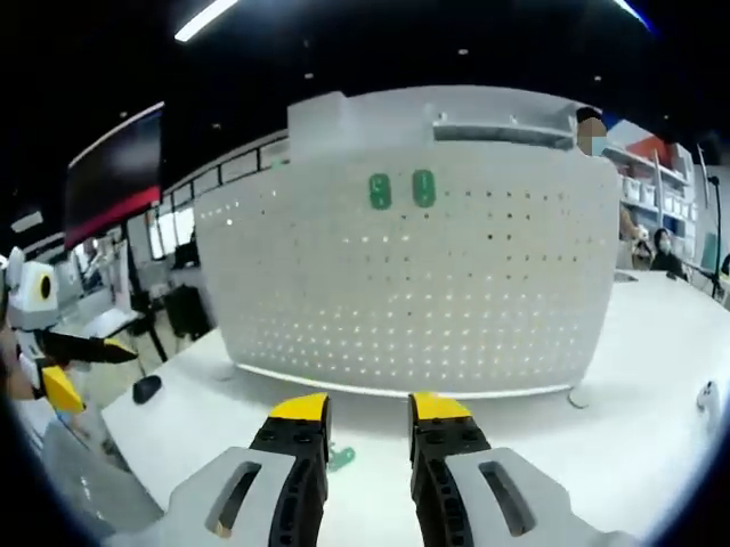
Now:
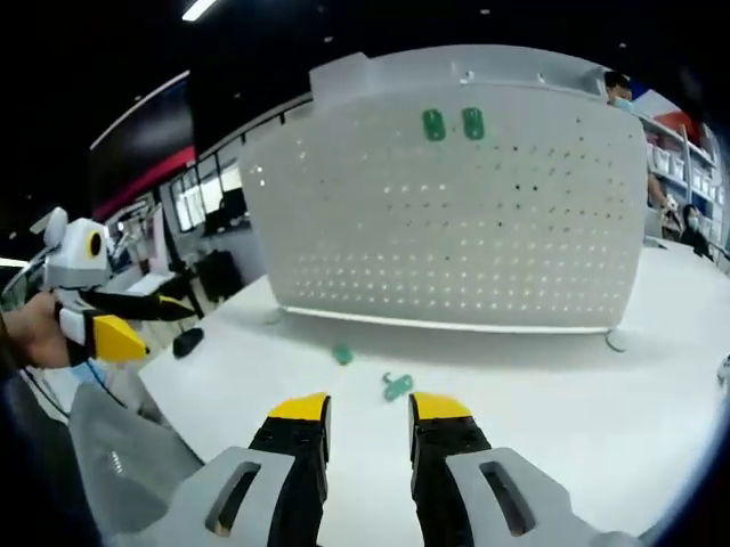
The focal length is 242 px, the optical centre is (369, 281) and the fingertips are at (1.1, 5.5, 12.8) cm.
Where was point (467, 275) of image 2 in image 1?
[427, 330]
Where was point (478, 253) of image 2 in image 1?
[439, 309]
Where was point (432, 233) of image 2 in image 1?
[390, 290]
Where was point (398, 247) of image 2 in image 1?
[355, 303]
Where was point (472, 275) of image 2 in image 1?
[432, 329]
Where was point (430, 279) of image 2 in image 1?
[390, 336]
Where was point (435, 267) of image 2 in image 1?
[394, 323]
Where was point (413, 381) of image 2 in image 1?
[355, 454]
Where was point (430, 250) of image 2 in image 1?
[388, 306]
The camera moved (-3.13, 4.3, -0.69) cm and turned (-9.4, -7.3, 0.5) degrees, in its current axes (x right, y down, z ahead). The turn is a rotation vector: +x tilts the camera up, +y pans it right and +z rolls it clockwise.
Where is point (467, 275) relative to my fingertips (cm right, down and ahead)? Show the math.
Match in image 1: (427, 330)
Lens distortion: too large to triangulate
Depth by eye ≈ 33.8 cm
Right of the camera ≈ 14.4 cm
Down from the camera ≈ -1.0 cm
From the fingertips = (right, down, depth) - fingertips = (14.4, -1.0, 33.8) - (1.1, 5.5, 12.8) = (13.3, -6.5, 21.0) cm
Between the fingers? no
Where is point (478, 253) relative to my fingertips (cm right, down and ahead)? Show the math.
Match in image 1: (439, 309)
Lens distortion: too large to triangulate
Depth by eye ≈ 31.6 cm
Right of the camera ≈ 15.4 cm
Down from the camera ≈ -4.0 cm
From the fingertips = (right, down, depth) - fingertips = (15.4, -4.0, 31.6) - (1.1, 5.5, 12.8) = (14.3, -9.5, 18.8) cm
Between the fingers? no
